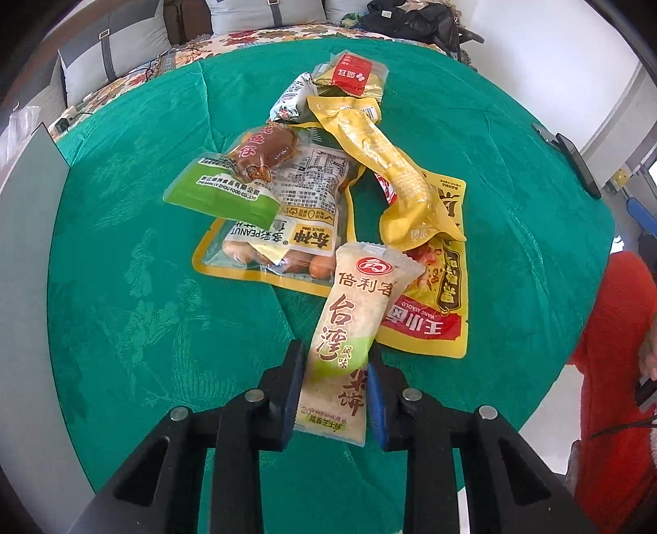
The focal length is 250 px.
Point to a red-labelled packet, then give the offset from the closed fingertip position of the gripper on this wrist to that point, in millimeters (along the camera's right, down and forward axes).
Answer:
(352, 74), offset (21, -240, 55)

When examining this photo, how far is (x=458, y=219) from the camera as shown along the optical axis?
0.549ft

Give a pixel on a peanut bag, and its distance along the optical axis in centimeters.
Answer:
(283, 229), 13.6 centimeters

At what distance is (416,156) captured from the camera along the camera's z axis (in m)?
0.21

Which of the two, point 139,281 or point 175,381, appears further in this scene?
point 139,281

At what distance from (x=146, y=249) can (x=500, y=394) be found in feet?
0.88

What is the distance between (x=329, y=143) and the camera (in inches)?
6.96

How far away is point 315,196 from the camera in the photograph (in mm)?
143

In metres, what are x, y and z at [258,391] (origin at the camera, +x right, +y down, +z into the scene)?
(-0.024, 0.037, 0.077)

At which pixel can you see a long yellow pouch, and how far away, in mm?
(386, 164), 158 mm

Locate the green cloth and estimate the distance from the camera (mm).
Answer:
(122,246), 147 mm

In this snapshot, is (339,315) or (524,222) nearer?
(339,315)

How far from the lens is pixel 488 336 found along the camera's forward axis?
14.6 cm

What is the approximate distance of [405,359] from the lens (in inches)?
5.36

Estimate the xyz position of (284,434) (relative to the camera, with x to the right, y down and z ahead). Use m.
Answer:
(-0.014, 0.047, 0.067)

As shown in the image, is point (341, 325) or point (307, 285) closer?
point (341, 325)

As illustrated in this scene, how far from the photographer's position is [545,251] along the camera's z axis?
0.603 ft

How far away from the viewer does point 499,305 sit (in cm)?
15.6

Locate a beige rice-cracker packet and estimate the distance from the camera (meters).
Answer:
[349,328], 0.108 meters

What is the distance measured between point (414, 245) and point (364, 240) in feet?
0.12

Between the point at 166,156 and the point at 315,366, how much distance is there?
9.31 inches

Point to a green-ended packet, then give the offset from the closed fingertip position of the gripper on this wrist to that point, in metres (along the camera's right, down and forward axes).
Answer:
[221,192], offset (-0.056, -0.081, -0.015)

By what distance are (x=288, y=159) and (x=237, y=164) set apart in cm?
3.7
